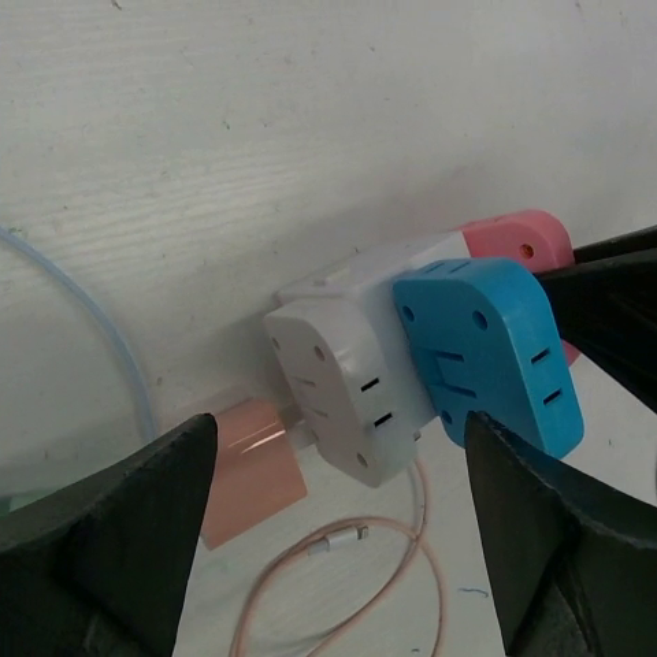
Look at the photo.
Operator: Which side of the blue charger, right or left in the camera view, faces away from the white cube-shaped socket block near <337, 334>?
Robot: right
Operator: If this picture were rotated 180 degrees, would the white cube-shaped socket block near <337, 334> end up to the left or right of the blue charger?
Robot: right
